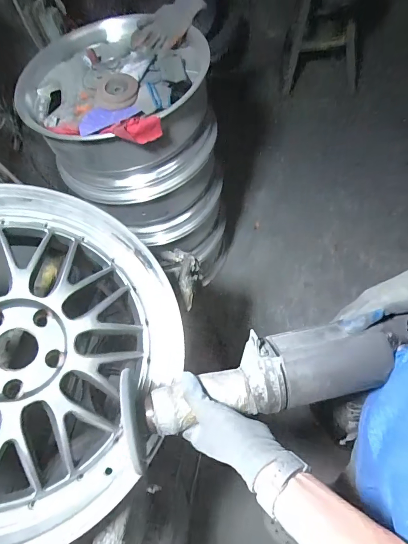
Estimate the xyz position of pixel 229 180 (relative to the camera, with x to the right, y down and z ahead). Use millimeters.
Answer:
(127, -467, 1691)

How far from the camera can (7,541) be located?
1.389ft

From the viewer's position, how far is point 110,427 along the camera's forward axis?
0.52 meters

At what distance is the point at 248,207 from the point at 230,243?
332mm

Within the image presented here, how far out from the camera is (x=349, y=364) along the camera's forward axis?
1.551 feet

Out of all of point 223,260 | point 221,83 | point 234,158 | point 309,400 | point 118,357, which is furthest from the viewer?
point 234,158

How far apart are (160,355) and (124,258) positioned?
18.6 cm

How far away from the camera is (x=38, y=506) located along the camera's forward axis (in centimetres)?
46.5

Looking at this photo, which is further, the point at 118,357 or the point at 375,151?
the point at 375,151

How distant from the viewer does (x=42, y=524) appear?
1.475 ft

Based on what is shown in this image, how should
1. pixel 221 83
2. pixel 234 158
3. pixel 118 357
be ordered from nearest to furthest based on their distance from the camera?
pixel 118 357 < pixel 221 83 < pixel 234 158

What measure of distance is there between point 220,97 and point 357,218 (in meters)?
0.88

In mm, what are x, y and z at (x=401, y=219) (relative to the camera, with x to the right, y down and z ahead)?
(869, -233, 1499)

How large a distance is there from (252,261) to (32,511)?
1104mm

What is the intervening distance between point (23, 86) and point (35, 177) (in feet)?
0.88

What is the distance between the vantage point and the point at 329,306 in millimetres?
1363

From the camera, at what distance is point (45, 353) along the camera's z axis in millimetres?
520

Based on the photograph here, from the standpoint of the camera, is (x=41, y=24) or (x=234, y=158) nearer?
(x=41, y=24)

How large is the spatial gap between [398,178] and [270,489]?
158.9 cm

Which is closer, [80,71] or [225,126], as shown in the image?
[80,71]

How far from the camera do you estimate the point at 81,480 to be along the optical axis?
498 mm

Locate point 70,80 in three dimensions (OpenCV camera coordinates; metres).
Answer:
(-0.349, -0.500, 0.840)

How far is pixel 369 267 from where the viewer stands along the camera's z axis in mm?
1427
